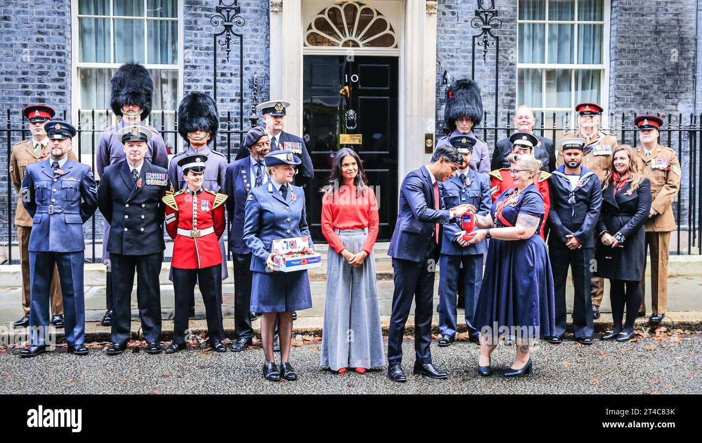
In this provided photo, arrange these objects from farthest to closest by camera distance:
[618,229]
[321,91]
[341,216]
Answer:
[321,91] > [618,229] > [341,216]

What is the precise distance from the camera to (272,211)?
5.84 metres

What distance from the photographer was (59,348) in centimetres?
680

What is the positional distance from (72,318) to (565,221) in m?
4.71

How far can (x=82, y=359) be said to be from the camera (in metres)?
6.43

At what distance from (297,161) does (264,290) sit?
1093mm

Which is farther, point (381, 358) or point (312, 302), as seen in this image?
point (312, 302)

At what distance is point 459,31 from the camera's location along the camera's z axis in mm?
10523

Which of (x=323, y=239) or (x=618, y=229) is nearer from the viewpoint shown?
(x=618, y=229)

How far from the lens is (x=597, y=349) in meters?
6.80

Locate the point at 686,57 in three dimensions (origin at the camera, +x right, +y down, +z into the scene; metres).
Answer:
(4.96, -2.43, 10.88)

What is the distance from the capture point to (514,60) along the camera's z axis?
1075cm

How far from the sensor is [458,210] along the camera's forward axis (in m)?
5.64

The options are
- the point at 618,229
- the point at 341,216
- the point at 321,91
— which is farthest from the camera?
the point at 321,91

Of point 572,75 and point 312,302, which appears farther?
point 572,75

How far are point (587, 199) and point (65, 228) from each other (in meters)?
4.90

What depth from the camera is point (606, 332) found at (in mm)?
7414

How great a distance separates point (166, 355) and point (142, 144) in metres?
1.94

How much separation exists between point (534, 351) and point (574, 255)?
3.50 ft

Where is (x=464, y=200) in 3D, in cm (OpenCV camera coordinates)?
(109, -20, 704)

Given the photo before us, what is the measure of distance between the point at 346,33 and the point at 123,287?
546 cm

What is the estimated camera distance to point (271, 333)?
5945 millimetres
